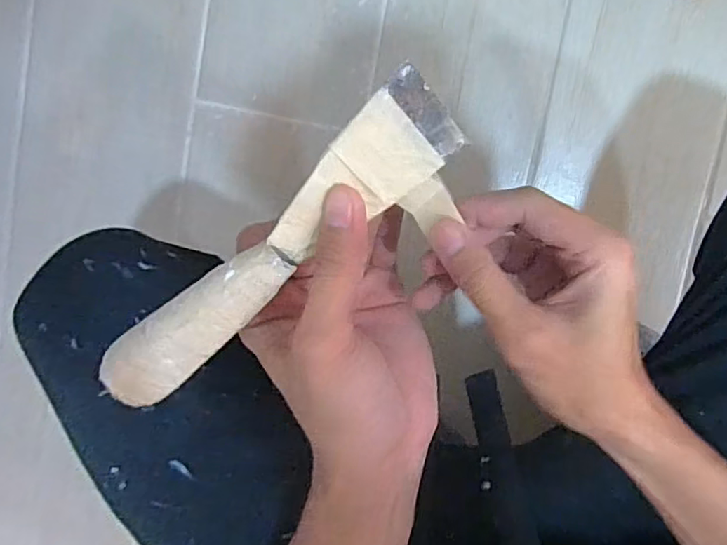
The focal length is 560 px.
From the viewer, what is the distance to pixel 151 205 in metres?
0.750

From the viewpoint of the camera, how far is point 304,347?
0.761ft

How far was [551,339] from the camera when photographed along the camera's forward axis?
0.757ft

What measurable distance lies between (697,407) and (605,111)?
39.3cm

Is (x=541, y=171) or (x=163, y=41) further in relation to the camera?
(x=163, y=41)

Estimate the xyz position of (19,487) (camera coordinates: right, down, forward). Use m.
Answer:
(-0.448, 0.287, 0.904)

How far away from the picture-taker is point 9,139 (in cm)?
78.8

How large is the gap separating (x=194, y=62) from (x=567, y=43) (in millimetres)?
440

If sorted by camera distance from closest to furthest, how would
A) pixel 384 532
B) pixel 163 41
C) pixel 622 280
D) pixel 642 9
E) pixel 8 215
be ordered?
pixel 622 280, pixel 384 532, pixel 642 9, pixel 163 41, pixel 8 215

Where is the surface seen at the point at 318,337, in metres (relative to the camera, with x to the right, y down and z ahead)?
(-0.014, 0.024, 0.230)

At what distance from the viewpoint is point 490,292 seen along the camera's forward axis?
231mm

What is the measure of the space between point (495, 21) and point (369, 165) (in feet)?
1.560

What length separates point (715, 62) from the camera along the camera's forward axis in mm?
549

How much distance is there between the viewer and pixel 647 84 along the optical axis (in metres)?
0.571

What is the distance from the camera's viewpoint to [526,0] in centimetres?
59.2

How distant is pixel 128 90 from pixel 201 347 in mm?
588

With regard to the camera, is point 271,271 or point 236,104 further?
point 236,104

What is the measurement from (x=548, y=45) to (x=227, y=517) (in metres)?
0.548

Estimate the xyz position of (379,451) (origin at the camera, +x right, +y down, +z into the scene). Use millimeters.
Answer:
(10, 74, 245)

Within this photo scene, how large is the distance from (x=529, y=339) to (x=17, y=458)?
34.58 inches

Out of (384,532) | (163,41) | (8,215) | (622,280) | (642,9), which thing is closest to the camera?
(622,280)

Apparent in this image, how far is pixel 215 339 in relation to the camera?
0.239m

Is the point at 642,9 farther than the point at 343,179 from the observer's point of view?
Yes
